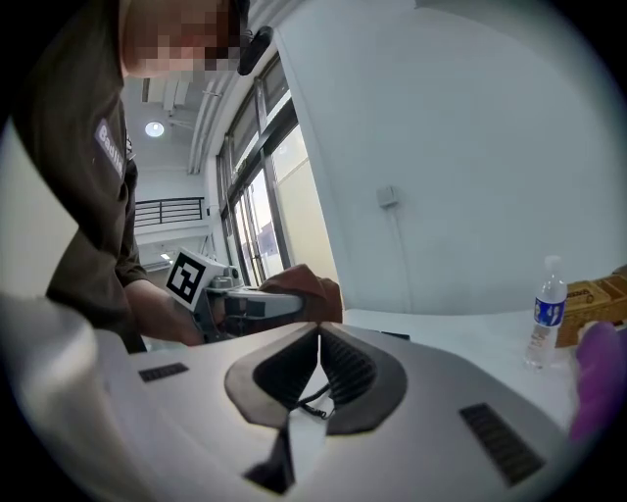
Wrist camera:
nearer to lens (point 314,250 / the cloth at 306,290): The cloth at 306,290
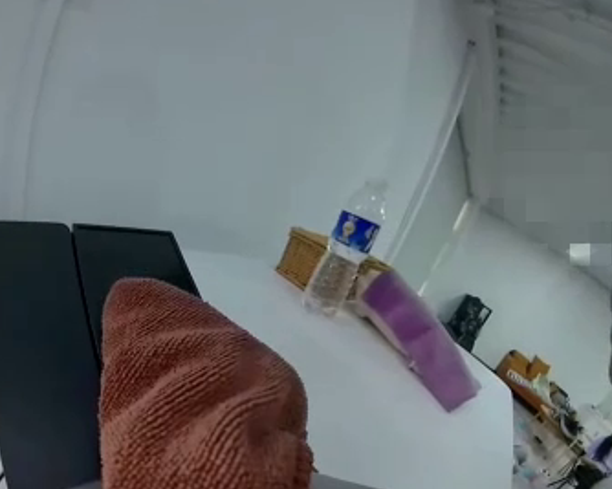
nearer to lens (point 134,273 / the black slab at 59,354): The black slab at 59,354
